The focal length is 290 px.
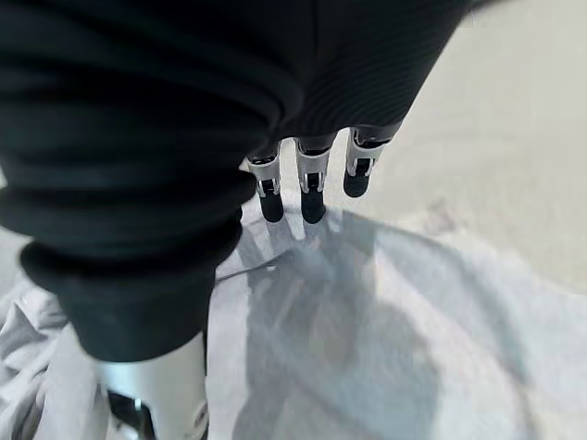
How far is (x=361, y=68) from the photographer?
78 mm

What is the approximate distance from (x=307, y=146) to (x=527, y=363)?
16.0 cm

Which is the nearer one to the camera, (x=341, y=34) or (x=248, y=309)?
(x=341, y=34)

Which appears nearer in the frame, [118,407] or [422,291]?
[118,407]

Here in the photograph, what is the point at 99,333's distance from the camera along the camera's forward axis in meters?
0.054

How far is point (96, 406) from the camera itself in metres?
0.160

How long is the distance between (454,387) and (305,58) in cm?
17.0

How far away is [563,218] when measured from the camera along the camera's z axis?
22.9cm

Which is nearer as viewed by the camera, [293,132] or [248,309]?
[293,132]

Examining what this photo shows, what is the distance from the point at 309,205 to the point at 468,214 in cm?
13.6

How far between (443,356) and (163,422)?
0.498ft

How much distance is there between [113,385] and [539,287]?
8.69 inches

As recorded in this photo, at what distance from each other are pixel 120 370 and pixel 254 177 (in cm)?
5.0

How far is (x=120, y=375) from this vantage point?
0.059 meters

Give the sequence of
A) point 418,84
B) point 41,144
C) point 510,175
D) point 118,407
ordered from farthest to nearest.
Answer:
point 510,175 → point 418,84 → point 118,407 → point 41,144

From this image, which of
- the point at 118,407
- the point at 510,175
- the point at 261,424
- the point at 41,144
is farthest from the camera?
the point at 510,175

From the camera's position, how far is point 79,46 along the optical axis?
3.6 cm

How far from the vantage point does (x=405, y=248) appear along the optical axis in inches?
8.36

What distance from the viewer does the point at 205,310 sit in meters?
0.067

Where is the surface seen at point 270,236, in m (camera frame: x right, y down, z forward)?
(-0.019, 0.014, 0.237)

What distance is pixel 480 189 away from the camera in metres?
0.263

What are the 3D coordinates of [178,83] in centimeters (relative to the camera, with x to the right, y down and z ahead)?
(-1.8, -2.1, 4.6)

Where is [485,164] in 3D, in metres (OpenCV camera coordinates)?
(0.176, -0.050, 0.280)
